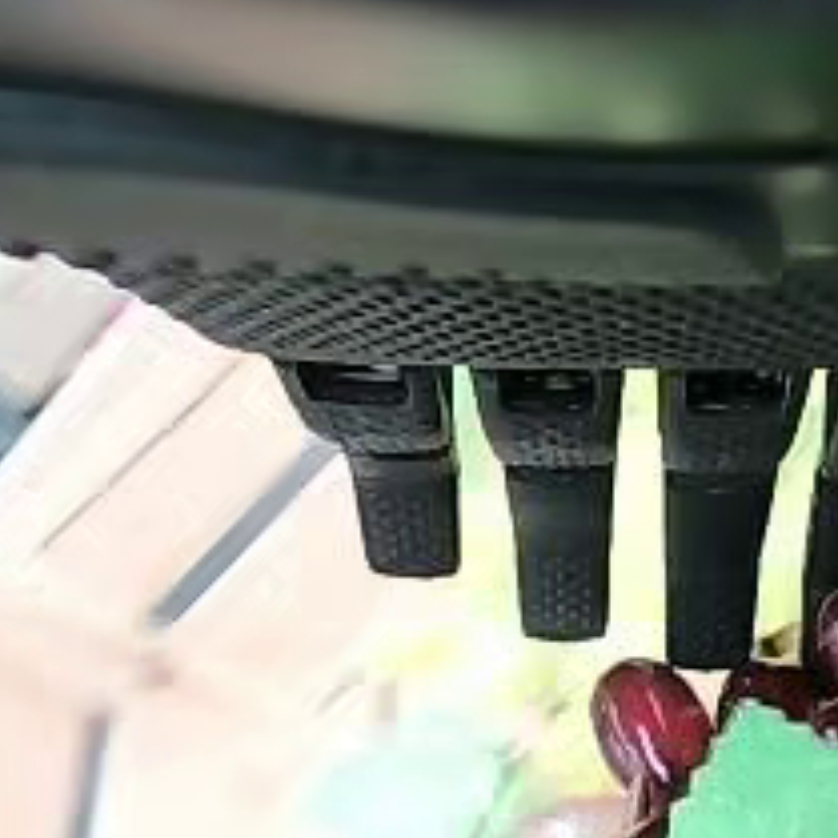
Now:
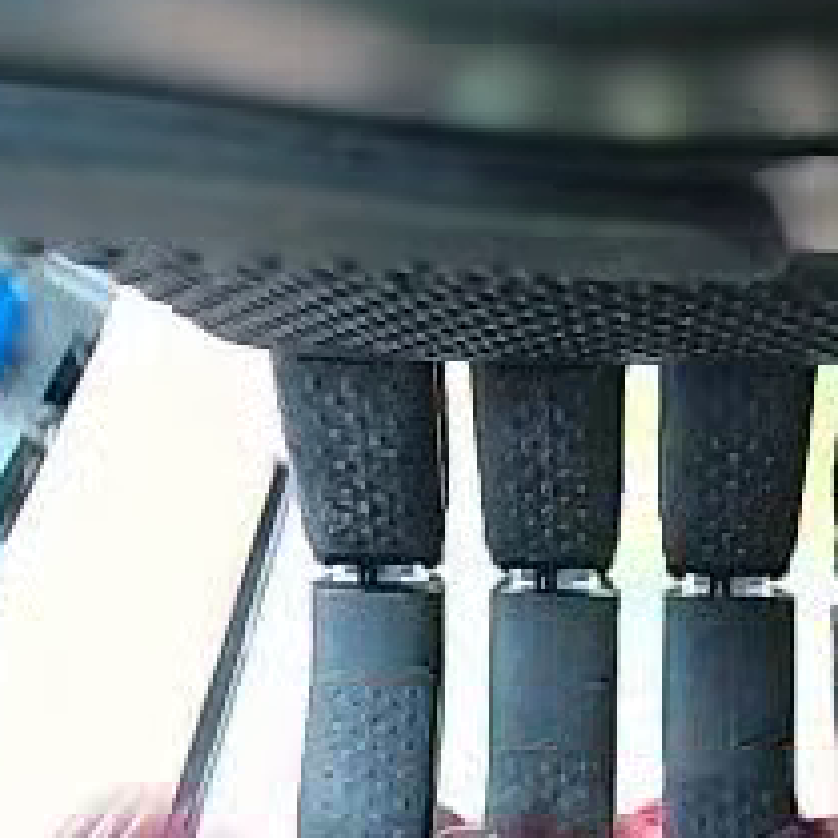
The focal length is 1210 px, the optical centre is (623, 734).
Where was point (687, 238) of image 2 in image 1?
on the gripper
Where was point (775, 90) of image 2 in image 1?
on the gripper
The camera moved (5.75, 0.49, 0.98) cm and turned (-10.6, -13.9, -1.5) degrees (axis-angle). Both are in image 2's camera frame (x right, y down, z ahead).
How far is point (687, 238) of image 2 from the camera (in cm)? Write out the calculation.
In image 1: it moves with the camera, so can't triangulate
Depth ≈ 6.3 cm
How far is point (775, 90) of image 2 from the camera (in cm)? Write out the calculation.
In image 1: it moves with the camera, so can't triangulate
Depth ≈ 5.2 cm
